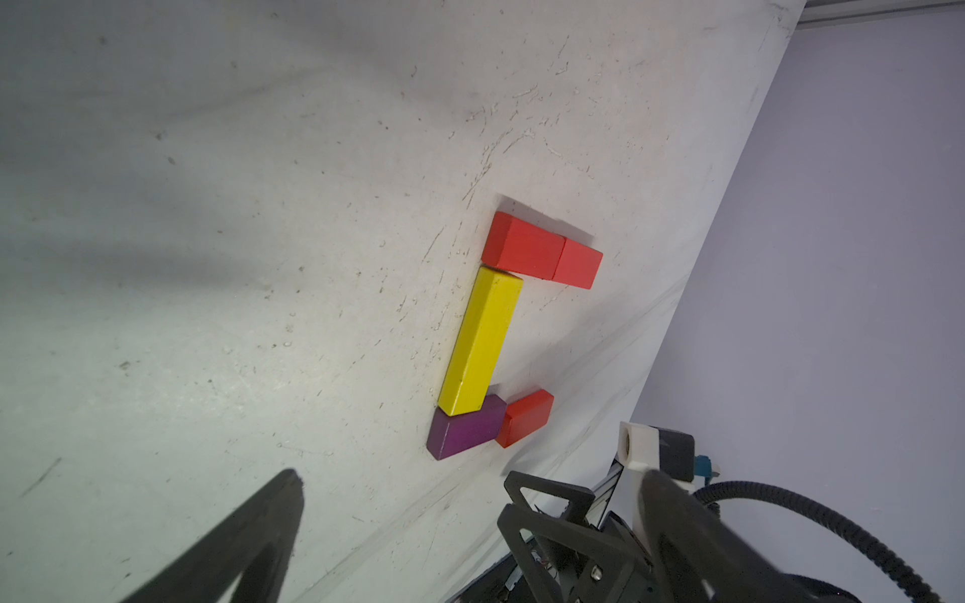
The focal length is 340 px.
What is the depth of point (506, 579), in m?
0.40
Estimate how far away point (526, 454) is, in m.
0.34
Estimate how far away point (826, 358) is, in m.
0.45
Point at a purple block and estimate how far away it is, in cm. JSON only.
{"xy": [460, 432], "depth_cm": 22.4}
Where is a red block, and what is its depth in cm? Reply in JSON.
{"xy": [520, 249], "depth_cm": 20.0}
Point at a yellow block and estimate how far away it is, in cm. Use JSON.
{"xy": [497, 287], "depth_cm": 20.0}
